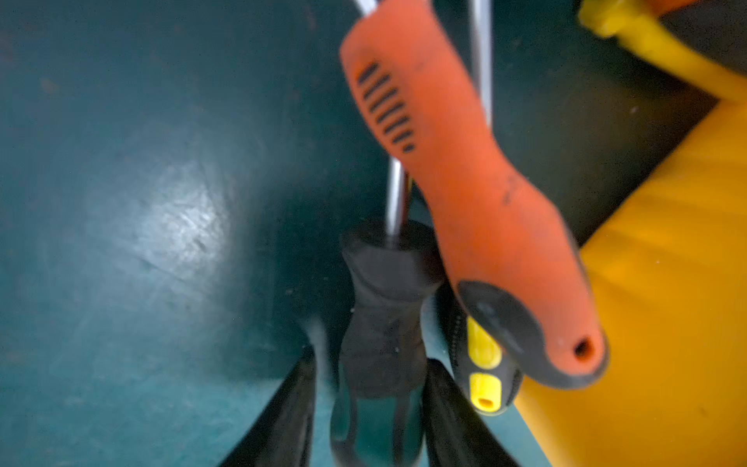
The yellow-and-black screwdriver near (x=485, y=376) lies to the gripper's right.
